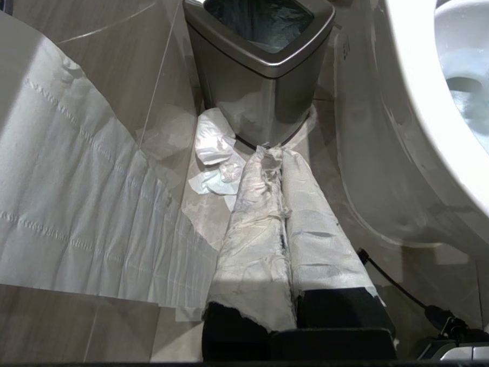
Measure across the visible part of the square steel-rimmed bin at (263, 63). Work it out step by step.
Real size: about 21.4 cm
Edge pixels: (197, 63), (321, 63)
Size in pixels = 321 - 197 = 124 px
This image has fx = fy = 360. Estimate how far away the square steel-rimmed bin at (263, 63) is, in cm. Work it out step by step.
Distance from the camera = focal length * real size / size in pixels = 360 * 21.4 / 124 = 62.1 cm
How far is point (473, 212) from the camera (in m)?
0.327
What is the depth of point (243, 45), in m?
0.518
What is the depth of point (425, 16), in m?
0.384
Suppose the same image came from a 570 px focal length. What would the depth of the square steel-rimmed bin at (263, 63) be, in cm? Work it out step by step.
Distance from the camera = focal length * real size / size in pixels = 570 * 21.4 / 124 = 98.4 cm
